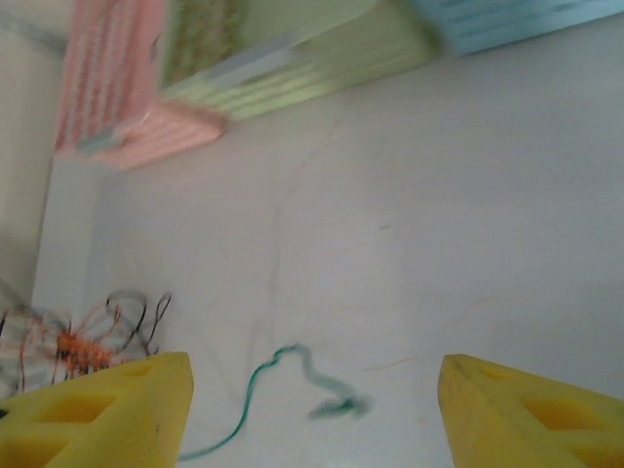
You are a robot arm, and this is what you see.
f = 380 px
Operator: Does the right half of the photo contain less or more of the blue basket at (473, 24) than the left half?
Robot: More.
Operator: If only the left half of the picture were kept, would the part of the pink basket at (137, 121) be cropped out?
Robot: No.
